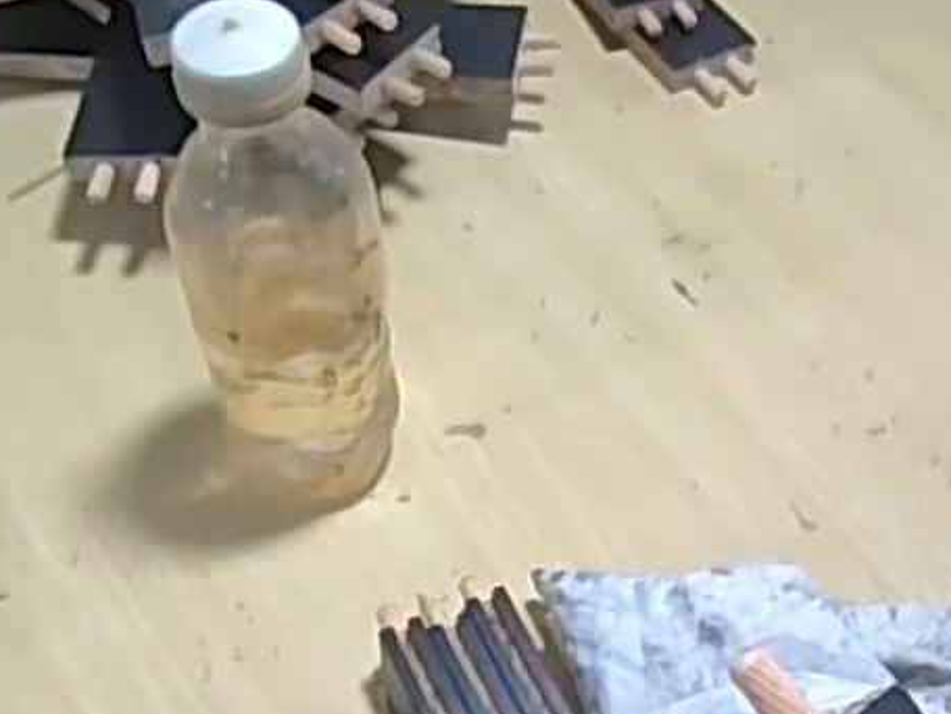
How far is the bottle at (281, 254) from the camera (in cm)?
51.7
